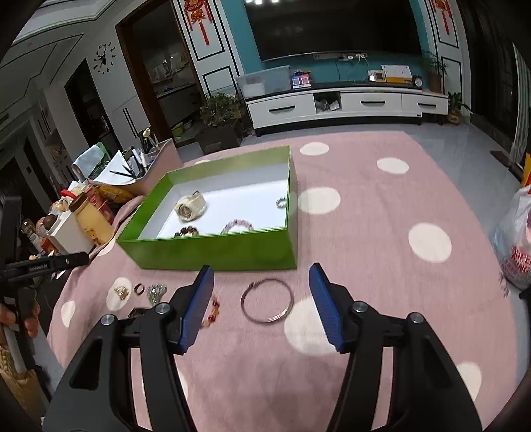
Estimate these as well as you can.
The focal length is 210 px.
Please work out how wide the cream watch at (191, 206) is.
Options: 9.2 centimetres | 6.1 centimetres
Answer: 6.1 centimetres
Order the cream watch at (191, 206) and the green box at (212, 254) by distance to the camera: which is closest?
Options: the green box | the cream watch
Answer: the green box
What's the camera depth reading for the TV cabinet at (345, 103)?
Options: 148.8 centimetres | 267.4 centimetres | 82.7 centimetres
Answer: 148.8 centimetres
